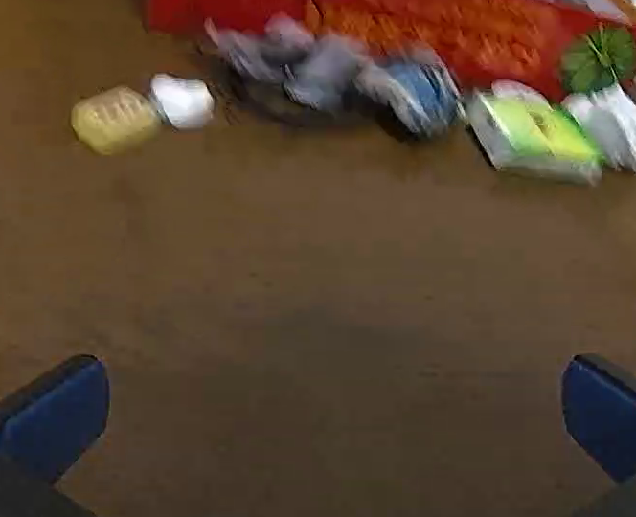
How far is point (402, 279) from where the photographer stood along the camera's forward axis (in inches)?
10.80

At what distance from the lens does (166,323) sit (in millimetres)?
227

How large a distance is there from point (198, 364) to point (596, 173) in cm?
25.2

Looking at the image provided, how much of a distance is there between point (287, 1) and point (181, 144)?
0.121 meters

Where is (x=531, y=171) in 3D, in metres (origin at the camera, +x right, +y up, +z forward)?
(0.112, 0.044, 0.362)

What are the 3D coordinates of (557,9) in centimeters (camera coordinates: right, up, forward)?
(14.5, 14.8, 39.4)

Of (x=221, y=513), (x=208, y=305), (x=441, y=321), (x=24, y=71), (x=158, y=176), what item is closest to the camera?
(x=221, y=513)

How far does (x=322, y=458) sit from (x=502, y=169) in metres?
0.210

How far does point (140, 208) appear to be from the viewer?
0.871 ft

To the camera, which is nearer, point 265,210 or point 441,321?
point 441,321

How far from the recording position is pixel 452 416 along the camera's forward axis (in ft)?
0.745

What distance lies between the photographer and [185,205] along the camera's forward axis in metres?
0.273

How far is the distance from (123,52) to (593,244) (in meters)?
0.257

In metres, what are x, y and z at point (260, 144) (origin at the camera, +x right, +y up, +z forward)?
(-0.026, 0.051, 0.319)

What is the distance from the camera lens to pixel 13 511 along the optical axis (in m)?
0.070

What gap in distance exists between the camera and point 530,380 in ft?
0.815

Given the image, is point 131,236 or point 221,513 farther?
point 131,236

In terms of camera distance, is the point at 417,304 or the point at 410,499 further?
the point at 417,304

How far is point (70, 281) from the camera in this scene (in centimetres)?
22.8

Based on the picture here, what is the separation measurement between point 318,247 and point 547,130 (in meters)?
0.163

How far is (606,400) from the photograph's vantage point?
11.8cm

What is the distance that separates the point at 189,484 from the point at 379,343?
0.088 metres

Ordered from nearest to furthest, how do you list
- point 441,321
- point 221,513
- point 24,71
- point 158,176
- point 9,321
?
1. point 221,513
2. point 9,321
3. point 441,321
4. point 158,176
5. point 24,71
